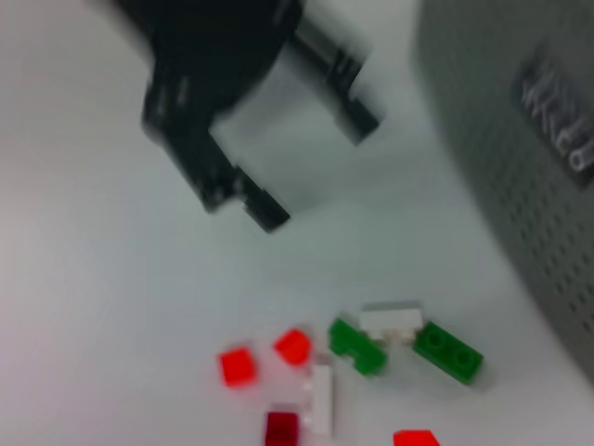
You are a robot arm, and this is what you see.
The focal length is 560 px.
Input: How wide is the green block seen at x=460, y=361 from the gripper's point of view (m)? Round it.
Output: Roughly 0.02 m
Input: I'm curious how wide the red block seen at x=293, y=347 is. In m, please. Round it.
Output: Roughly 0.02 m
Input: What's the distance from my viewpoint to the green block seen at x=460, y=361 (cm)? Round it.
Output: Roughly 29 cm
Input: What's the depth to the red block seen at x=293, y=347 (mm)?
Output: Roughly 294 mm
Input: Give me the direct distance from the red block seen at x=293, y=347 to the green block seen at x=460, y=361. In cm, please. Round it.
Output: Roughly 9 cm
